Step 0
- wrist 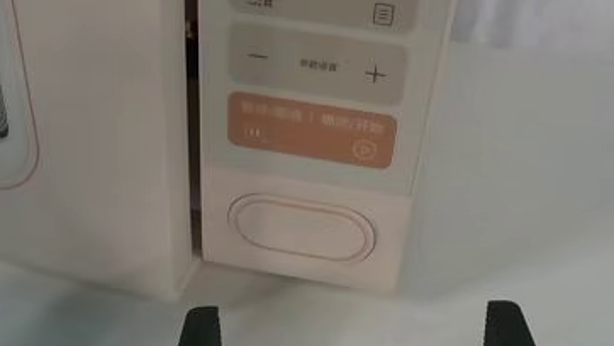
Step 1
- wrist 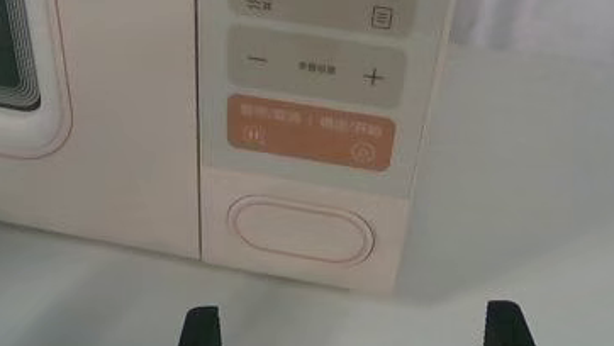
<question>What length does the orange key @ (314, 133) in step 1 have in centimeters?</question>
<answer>5.9</answer>
